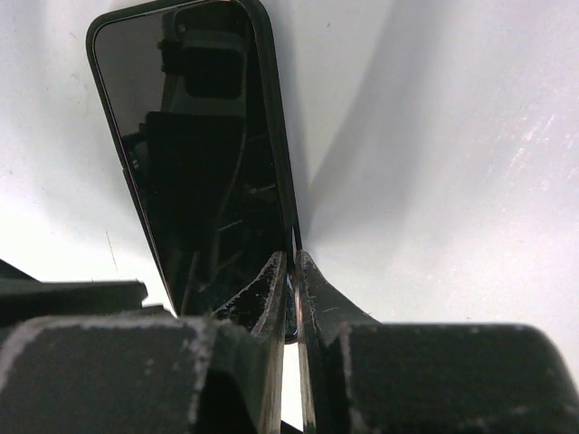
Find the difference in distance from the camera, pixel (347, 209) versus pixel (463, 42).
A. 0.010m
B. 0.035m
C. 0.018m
B. 0.035m
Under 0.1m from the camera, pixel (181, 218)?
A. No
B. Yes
A. No
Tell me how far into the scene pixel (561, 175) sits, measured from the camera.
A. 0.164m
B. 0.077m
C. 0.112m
C. 0.112m
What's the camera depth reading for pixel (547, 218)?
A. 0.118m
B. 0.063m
A. 0.118m
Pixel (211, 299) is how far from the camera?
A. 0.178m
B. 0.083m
A. 0.178m
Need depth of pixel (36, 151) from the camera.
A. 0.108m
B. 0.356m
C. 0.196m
C. 0.196m
